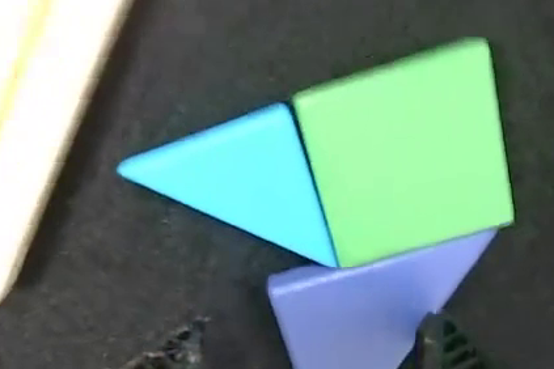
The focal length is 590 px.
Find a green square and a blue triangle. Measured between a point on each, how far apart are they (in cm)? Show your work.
Green square: pixel (406, 149), depth ≈ 11.3 cm
Blue triangle: pixel (231, 185), depth ≈ 11.5 cm
Gap in the image plane ≈ 3.4 cm
Depth gap = 11.5 − 11.3 = 0.2 cm
Total distance = √(gap in the image plane² + depth gap²) = √(3.4² + 0.2²) = 3.4 cm
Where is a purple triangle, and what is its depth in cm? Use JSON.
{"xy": [363, 330], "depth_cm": 13.0}
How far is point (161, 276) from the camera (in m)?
0.132
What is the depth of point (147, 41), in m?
0.113
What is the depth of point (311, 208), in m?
0.117
